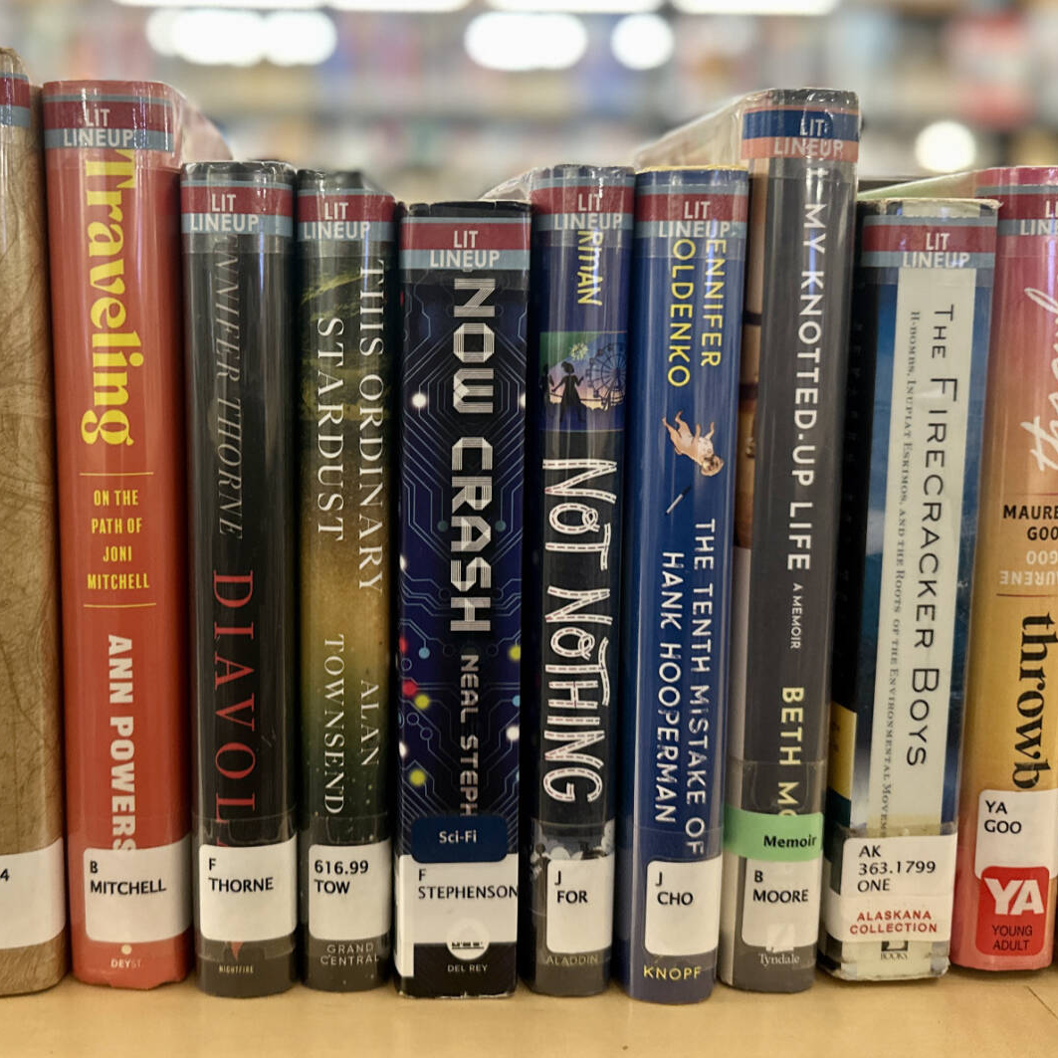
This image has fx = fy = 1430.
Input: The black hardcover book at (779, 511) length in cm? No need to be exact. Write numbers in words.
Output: twenty-three centimetres
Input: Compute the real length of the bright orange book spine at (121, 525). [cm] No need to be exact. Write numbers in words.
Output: twenty-four centimetres
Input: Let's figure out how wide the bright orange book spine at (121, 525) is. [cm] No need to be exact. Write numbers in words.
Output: three centimetres
